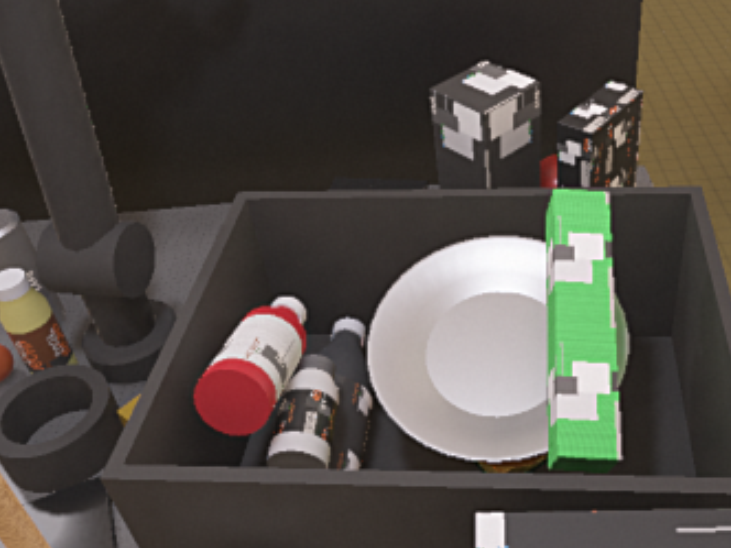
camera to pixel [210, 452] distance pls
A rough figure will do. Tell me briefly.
It's roughly 66 cm from the lens.
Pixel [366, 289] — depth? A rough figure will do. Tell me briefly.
That's 79 cm.
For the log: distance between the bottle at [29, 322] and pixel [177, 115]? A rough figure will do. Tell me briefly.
Best guess: 39 cm.
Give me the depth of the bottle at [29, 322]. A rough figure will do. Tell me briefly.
I'd say 79 cm.
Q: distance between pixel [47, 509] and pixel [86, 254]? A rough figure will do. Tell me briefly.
About 21 cm, straight-line.
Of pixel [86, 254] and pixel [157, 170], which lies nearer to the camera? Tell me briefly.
Pixel [86, 254] is closer to the camera.
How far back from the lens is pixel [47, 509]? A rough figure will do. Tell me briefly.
It's roughly 72 cm from the lens.
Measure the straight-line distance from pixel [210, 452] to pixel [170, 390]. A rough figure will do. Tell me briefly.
9 cm
